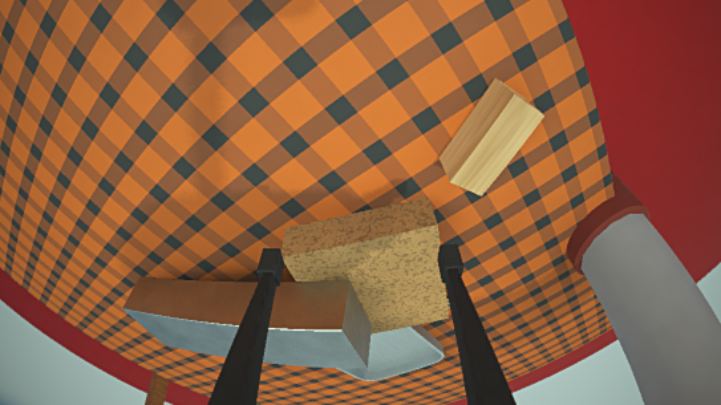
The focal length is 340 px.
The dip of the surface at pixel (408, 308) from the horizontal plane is 0°.
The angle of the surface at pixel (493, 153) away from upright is 90°.
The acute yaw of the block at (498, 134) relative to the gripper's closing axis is 61°.
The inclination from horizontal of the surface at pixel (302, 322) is 90°.
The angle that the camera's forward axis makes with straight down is 40°.
